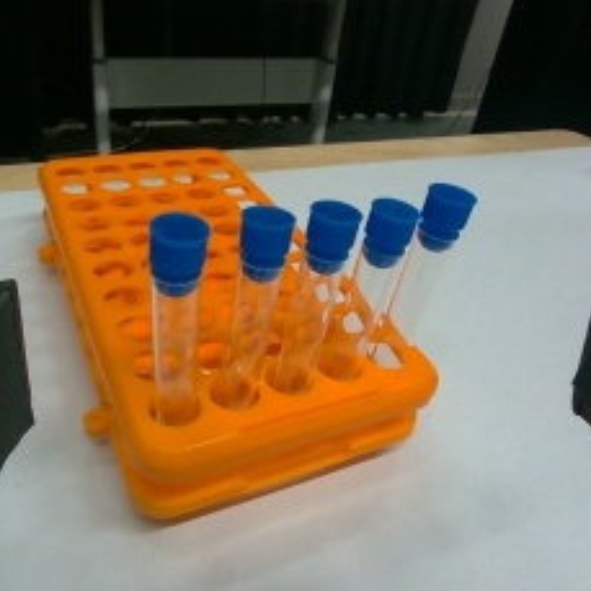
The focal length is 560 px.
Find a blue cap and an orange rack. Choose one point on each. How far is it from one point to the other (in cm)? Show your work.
Blue cap: pixel (176, 230), depth ≈ 15.1 cm
Orange rack: pixel (200, 465), depth ≈ 18.5 cm
Gap in the image plane ≈ 7.5 cm
Depth gap = 18.5 − 15.1 = 3.4 cm
Distance = √(gap in the image plane² + depth gap²) = √(7.5² + 3.4²) = 8.2 cm
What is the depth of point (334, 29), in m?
1.80
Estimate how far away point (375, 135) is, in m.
2.45
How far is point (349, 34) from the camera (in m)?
2.33
